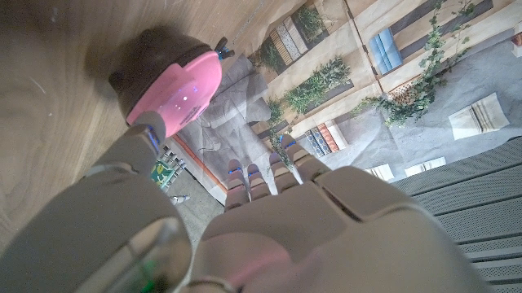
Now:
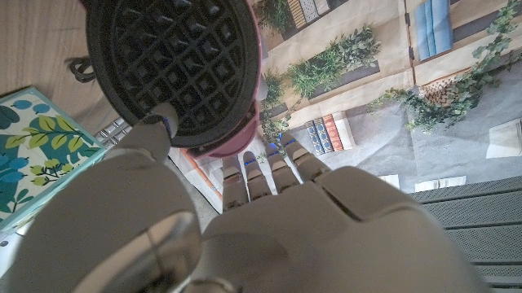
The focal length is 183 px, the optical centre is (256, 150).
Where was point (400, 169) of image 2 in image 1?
[388, 159]
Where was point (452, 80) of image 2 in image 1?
[410, 84]
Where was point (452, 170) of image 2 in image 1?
[431, 153]
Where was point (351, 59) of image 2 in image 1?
[330, 80]
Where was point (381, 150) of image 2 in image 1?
[369, 145]
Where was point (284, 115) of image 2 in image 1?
[286, 129]
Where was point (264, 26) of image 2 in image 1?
[262, 67]
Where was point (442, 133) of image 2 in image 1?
[413, 125]
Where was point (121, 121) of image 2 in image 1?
[170, 152]
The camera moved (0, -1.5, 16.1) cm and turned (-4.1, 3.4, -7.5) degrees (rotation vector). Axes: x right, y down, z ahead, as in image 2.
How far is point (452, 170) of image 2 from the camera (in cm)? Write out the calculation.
In image 1: (431, 153)
Lens distortion: small
Without the rotation = (431, 153) rotated by (4.1, -3.4, 7.5) degrees = (410, 161)
Shift in x = 410 - 452 = -42 px
Pixels from centre = 410 - 256 = 154 px
Depth = (focal length · move right - pixels from centre · move ahead) / shift = (183 · 0 - 154 · 16.1) / (-42) = (0 - 2479.4) / (-42) = -2479.4 / (-42) = 59.0 cm
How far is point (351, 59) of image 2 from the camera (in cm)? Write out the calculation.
In image 1: (330, 80)
Lens distortion: small, but non-square pixels can throw off triangulation
Depth ≈ 52.0 cm
